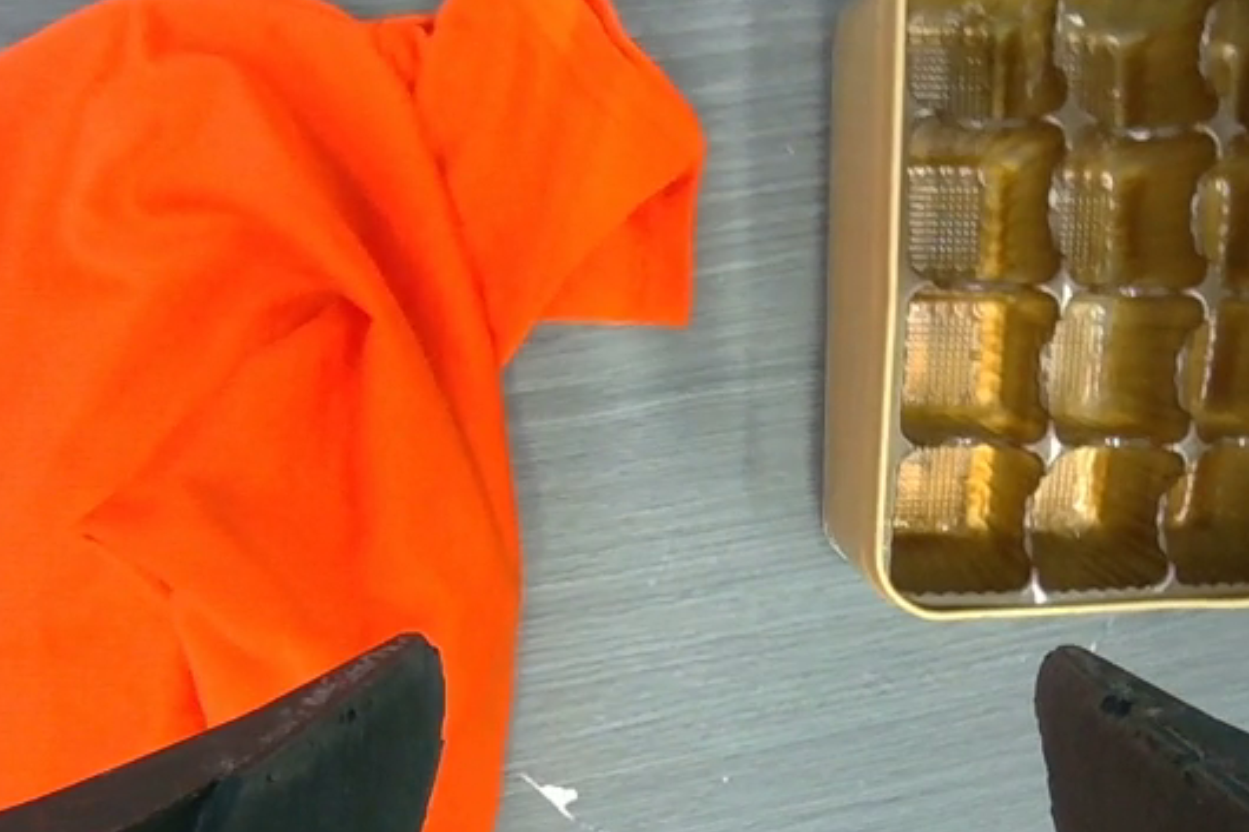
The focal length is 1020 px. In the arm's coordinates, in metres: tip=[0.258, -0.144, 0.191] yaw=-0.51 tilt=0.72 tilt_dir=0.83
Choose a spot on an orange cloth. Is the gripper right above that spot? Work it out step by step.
Orange cloth: at (215, 236)
Where the gripper would land: (635, 497)
Offset right in the image ~ -0.110 m
Offset up in the image ~ 0.075 m
Image right, in the arm's axes = (cos(yaw), sin(yaw)) = (cos(-0.51), sin(-0.51)) = (0.873, -0.488)
Image up, in the arm's axes = (-sin(yaw), cos(yaw)) = (0.488, 0.873)
Move = offset right * image right + offset up * image up = -0.110 * (0.873, -0.488) + 0.075 * (0.488, 0.873) = (-0.059, 0.119) m
Goal = tip + move = (0.258, -0.144) + (-0.059, 0.119) = (0.199, -0.025) m
Length of the move = sqrt((-0.059)**2 + 0.119**2) = 0.133 m
Lined up (within 0.02 m)? 0.133 >= 0.02, so no
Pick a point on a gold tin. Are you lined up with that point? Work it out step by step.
Gold tin: at (1167, 156)
Where the gripper would land: (635, 497)
Offset right in the image ~ 0.150 m
Offset up in the image ~ 0.100 m
Image right, in the arm's axes = (cos(yaw), sin(yaw)) = (cos(-0.51), sin(-0.51)) = (0.873, -0.488)
Image up, in the arm's axes = (-sin(yaw), cos(yaw)) = (0.488, 0.873)
Move = offset right * image right + offset up * image up = 0.150 * (0.873, -0.488) + 0.100 * (0.488, 0.873) = (0.180, 0.014) m
Goal = tip + move = (0.258, -0.144) + (0.180, 0.014) = (0.438, -0.130) m
Length of the move = sqrt(0.180**2 + 0.014**2) = 0.181 m
Lined up (within 0.02 m)? 0.181 >= 0.02, so no
